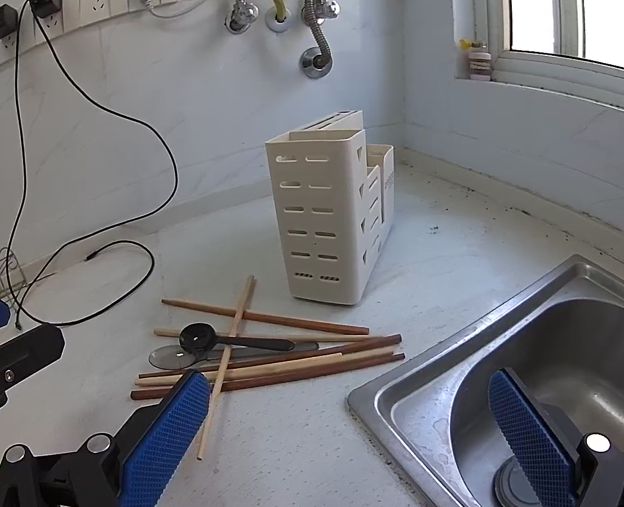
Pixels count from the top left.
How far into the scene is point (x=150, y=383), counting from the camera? Approximately 28.0 cm.
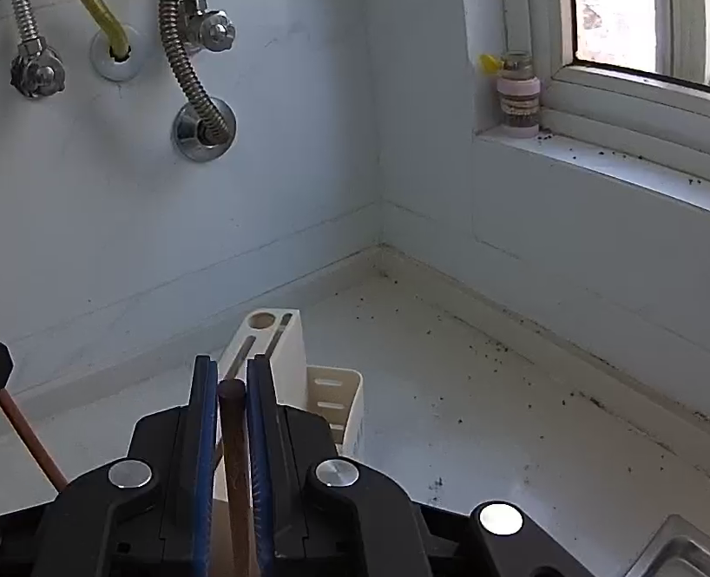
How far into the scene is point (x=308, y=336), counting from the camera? Approximately 60.6 cm.
